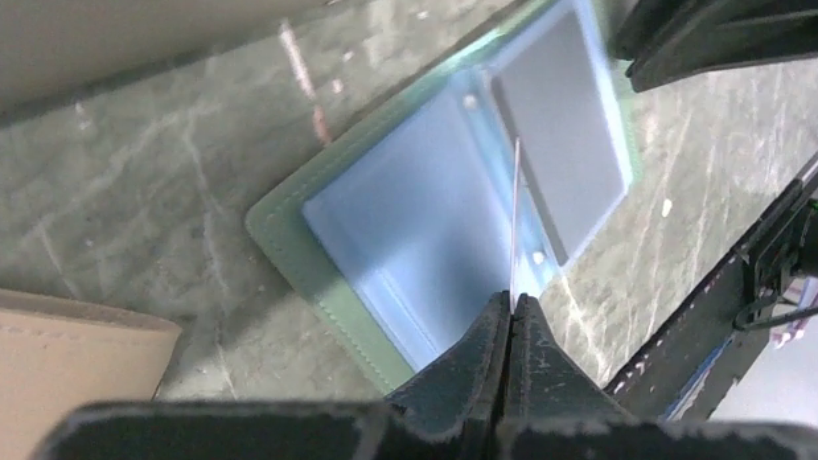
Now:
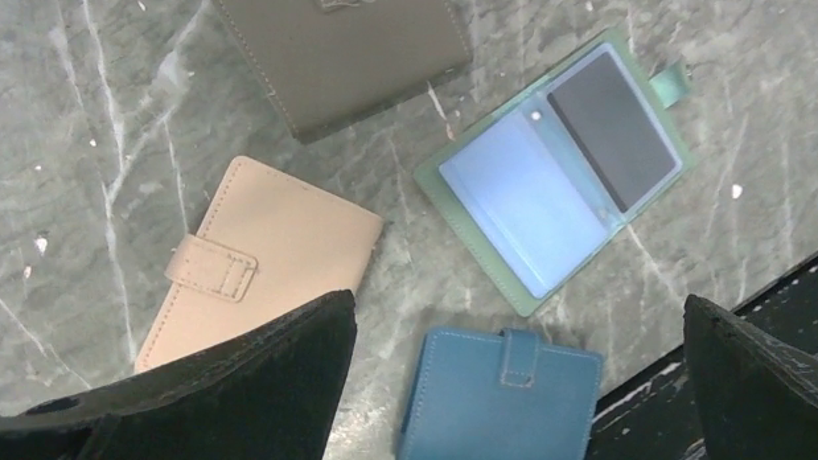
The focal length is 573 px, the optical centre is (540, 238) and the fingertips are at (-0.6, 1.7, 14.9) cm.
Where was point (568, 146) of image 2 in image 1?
[506, 157]
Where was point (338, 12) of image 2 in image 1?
out of view
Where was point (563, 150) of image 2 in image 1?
[499, 162]
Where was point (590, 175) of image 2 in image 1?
[525, 203]
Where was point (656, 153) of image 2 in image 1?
[610, 168]
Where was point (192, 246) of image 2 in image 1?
out of view
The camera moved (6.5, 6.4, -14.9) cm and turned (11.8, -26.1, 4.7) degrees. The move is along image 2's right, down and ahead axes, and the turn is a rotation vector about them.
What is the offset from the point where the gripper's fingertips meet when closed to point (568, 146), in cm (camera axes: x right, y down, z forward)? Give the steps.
Match in image 1: (506, 157)
Lens distortion: small
Without the rotation = (506, 157) rotated by (-11.8, 26.1, -4.7) degrees = (777, 268)
Disparity in x = 777 - 568 = 209 px
Pixels from centre = 777 - 540 = 237 px
Depth = (focal length * move right - pixels from centre * move ahead) / disparity = (573 * 6.5 - 237 * (-14.9)) / 209 = (3724.5 - (-3531.3)) / 209 = 7255.8 / 209 = 34.7 cm
Right of the camera = (x - centre x) * depth / focal length = (568 - 540) * 34.7 / 573 = 1.7 cm
Down from the camera = (y - centre y) * depth / focal length = (146 - 238) * 34.7 / 573 = -5.6 cm
From the fingertips = (right, down, depth) - fingertips = (1.7, -5.6, 34.7) - (-0.6, 1.7, 14.9) = (2.3, -7.3, 19.8) cm
Between the fingers? no
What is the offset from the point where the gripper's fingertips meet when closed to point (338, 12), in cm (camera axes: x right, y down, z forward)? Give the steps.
Match in image 1: out of view, so can't triangulate
Depth: about 27.4 cm
Right of the camera = (x - centre x) * depth / focal length = (338 - 540) * 27.4 / 573 = -9.7 cm
Down from the camera = (y - centre y) * depth / focal length = (12 - 238) * 27.4 / 573 = -10.8 cm
From the fingertips = (right, down, depth) - fingertips = (-9.7, -10.8, 27.4) - (-0.6, 1.7, 14.9) = (-9.1, -12.5, 12.5) cm
Between the fingers? no
